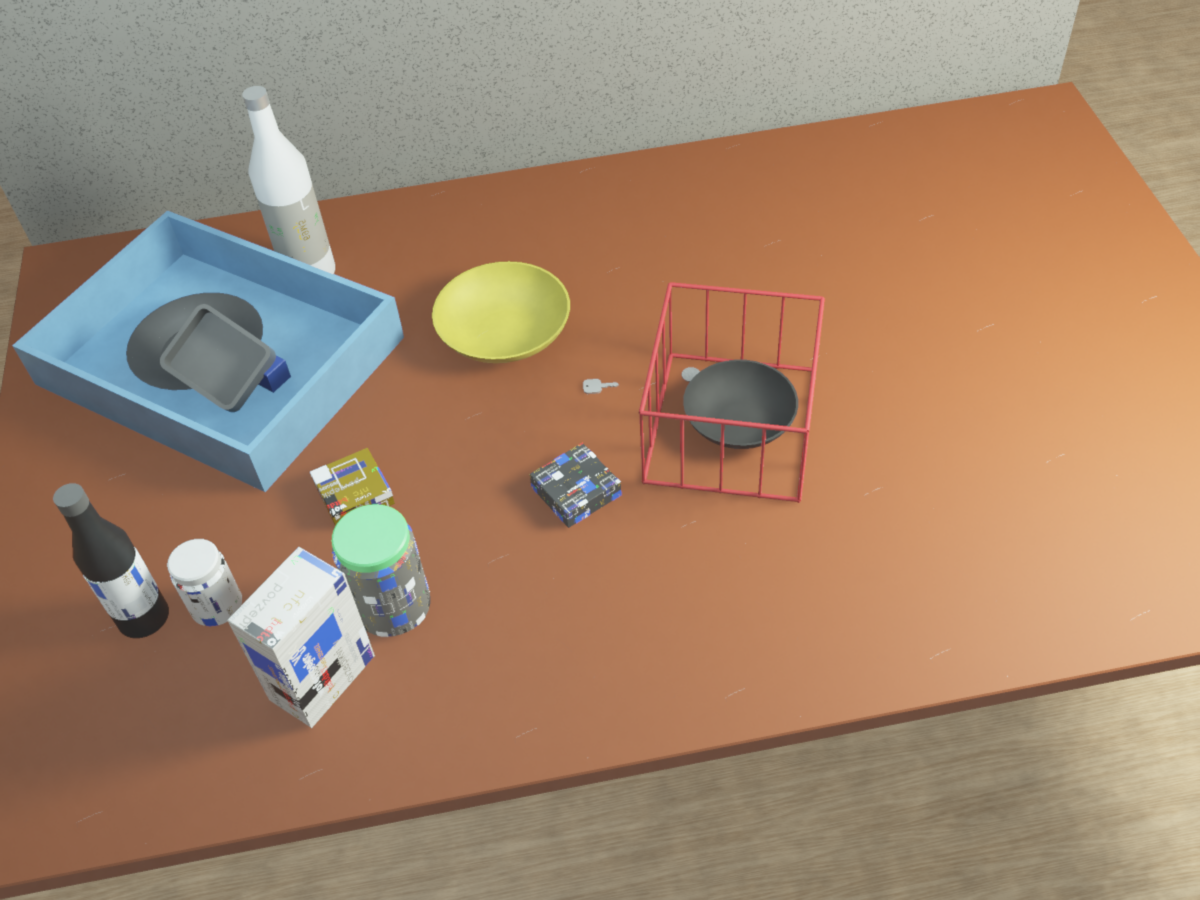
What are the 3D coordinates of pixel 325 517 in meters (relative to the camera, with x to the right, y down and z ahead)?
(-0.334, 0.082, 1.548)

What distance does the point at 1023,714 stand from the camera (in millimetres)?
2259

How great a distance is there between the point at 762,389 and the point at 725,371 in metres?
0.053

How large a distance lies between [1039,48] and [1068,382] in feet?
2.298

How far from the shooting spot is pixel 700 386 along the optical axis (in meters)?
1.620

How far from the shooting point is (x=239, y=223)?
190.9cm

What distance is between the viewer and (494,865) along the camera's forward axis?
2135mm

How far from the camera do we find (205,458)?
1598 millimetres

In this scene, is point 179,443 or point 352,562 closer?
point 352,562

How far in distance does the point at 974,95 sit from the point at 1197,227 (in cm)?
125.5

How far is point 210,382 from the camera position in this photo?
5.439 feet

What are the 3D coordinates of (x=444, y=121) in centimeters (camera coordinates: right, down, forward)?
(-23.7, -50.0, 193.6)

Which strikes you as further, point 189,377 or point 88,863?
point 189,377

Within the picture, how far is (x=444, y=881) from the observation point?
2.122 m

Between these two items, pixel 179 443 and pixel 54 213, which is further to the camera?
pixel 54 213

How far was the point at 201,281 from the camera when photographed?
1827mm

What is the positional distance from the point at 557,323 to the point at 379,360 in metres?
0.244
